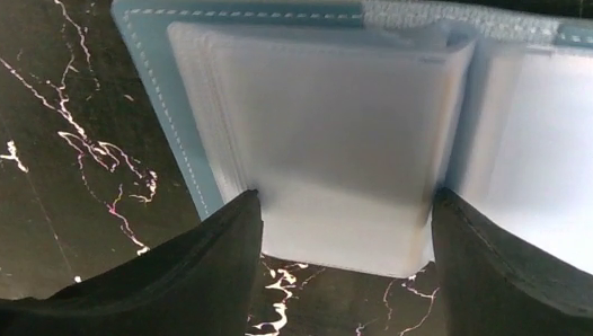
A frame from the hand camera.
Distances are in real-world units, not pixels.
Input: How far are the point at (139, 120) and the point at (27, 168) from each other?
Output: about 6.0 cm
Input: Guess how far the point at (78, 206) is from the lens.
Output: about 20.2 cm
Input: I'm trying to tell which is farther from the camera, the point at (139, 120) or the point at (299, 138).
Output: the point at (139, 120)
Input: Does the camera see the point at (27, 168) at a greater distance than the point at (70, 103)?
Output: yes
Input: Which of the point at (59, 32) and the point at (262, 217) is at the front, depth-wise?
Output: the point at (59, 32)
